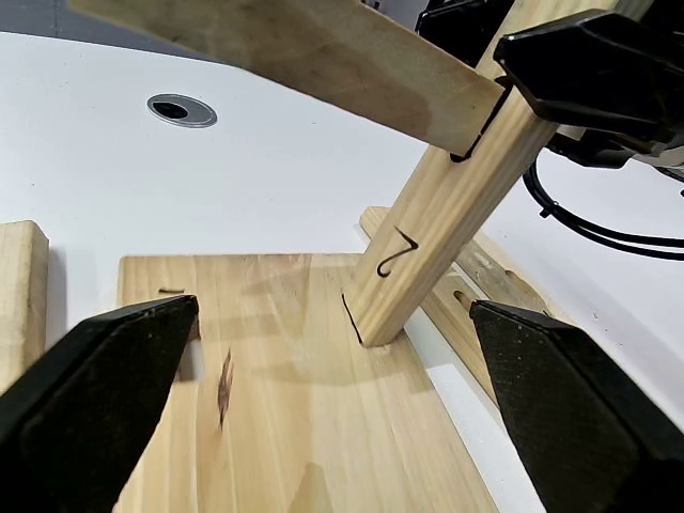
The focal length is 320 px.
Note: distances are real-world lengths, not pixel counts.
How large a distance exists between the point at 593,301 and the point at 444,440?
258 millimetres

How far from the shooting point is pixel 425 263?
0.152 m

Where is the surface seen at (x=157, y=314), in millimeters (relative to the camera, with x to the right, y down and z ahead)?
(-45, 9, 79)

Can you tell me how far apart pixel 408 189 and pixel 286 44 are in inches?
3.48

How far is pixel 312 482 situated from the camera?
12.8 cm

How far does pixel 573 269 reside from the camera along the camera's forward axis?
13.44 inches

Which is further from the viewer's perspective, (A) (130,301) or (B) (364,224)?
(B) (364,224)

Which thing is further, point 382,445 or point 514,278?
point 514,278

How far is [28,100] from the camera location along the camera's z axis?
0.235m

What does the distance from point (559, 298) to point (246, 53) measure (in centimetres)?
31.8

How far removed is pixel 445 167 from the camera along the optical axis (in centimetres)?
14.3

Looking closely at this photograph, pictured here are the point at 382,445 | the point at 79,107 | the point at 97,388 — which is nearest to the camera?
the point at 97,388

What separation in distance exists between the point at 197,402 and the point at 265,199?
16.2 centimetres

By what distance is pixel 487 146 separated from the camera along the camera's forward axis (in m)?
0.126

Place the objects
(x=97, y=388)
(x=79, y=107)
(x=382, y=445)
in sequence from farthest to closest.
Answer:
(x=79, y=107), (x=382, y=445), (x=97, y=388)

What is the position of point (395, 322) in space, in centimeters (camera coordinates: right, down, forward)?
(2.9, 2.3, 17.3)

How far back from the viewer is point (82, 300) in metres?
0.158

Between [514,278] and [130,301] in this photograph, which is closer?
[130,301]

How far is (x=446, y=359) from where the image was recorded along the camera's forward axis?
0.672 feet

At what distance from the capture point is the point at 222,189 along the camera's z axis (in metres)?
0.244

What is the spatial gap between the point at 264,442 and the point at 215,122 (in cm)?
28.2

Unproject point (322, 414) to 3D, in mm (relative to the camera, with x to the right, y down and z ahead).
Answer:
(-9, 60, 146)

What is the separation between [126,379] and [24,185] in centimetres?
20.2
